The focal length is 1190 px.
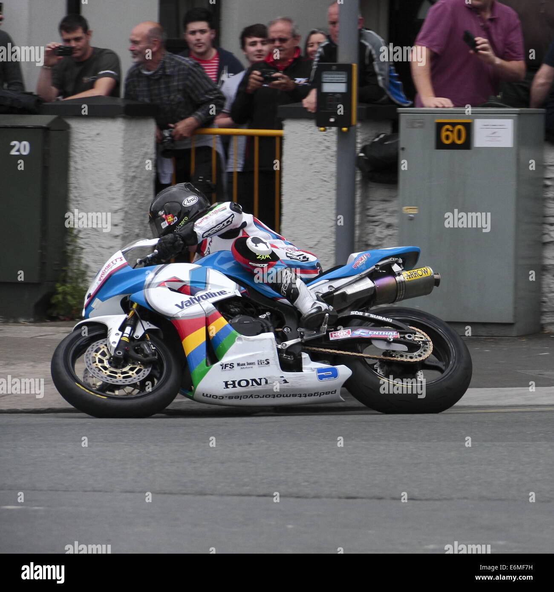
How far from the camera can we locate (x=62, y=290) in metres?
11.1

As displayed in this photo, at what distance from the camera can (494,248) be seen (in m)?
10.2

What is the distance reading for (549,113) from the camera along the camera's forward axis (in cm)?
1048

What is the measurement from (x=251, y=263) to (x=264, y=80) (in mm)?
4102

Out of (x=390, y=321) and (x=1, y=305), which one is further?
(x=1, y=305)

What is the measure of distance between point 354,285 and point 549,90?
382cm

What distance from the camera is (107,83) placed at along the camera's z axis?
37.1ft

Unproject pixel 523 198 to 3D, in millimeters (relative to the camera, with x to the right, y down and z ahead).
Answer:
(2136, -842, 10266)

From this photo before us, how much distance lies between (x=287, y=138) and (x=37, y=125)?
228 centimetres

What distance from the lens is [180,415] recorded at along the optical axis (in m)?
8.01

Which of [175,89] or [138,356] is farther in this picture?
[175,89]

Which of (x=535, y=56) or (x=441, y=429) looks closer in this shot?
(x=441, y=429)

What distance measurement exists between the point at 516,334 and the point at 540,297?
20.8 inches

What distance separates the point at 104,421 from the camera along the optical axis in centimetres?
723

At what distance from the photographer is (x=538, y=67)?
1162cm

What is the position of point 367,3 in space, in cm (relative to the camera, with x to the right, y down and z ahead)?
(119, -386, 1565)

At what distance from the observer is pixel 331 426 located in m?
7.06

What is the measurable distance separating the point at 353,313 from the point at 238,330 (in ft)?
2.56

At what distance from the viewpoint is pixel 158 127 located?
11320mm

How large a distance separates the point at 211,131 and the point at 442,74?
222cm

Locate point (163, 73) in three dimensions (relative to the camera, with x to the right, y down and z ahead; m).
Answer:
(-1.05, -2.05, 10.94)
